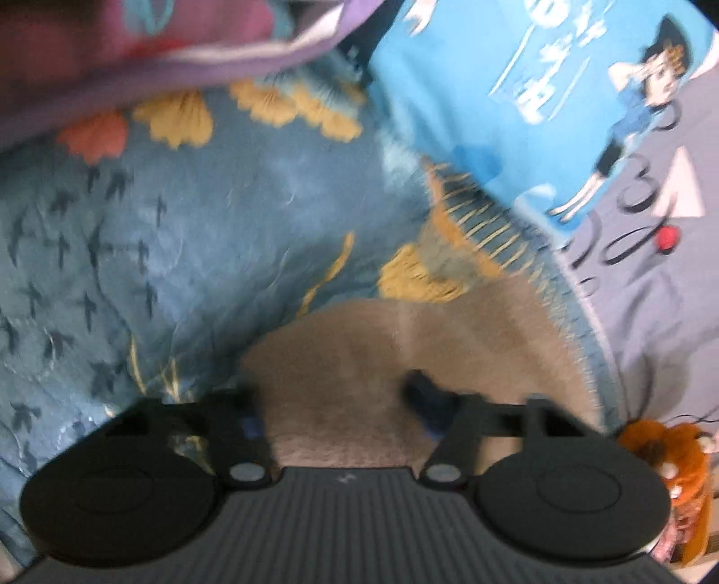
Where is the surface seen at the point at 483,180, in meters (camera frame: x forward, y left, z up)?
(0.269, -0.122, 0.097)

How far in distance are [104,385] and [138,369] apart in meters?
0.014

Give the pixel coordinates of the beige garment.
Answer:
(405,342)

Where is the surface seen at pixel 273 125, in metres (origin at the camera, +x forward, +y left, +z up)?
(0.149, 0.037, 0.081)

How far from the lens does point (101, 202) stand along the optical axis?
0.089m

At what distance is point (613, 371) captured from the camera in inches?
15.77

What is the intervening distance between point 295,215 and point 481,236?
8.01 inches

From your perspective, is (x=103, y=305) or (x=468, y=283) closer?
(x=103, y=305)

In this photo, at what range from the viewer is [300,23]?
12.7cm

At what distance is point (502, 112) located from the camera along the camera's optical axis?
0.190 meters

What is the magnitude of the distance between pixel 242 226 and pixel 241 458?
9.7 centimetres

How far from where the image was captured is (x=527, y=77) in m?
0.165

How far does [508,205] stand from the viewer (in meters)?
0.299

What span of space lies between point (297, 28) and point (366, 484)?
187 millimetres

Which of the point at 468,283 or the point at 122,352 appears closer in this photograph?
the point at 122,352

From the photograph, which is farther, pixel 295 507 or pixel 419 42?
pixel 419 42

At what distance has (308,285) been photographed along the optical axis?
170 millimetres

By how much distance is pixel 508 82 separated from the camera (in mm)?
170
